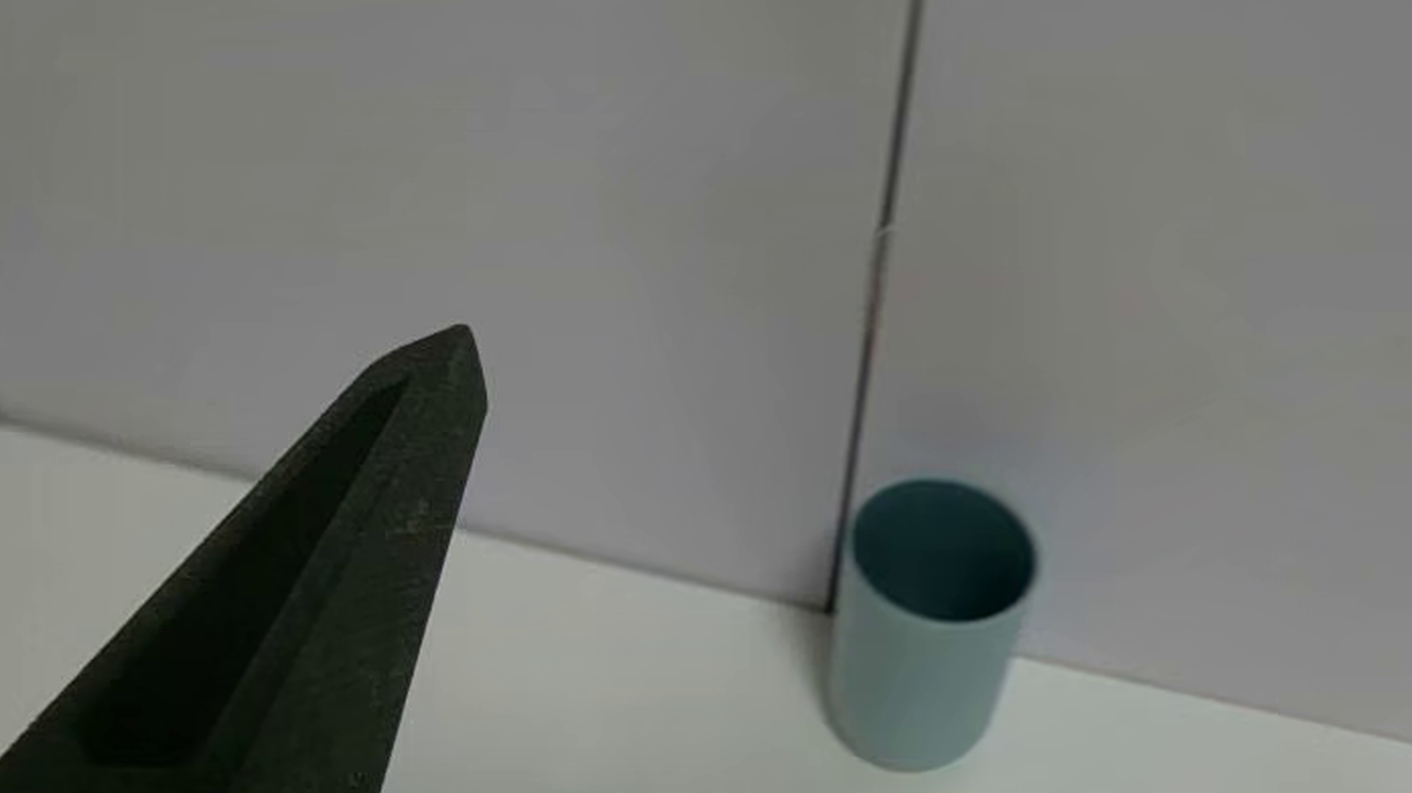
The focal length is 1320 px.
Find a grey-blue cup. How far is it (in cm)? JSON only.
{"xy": [942, 550], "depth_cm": 51.9}
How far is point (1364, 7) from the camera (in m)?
0.369
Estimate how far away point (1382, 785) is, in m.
0.550
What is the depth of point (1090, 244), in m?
0.436
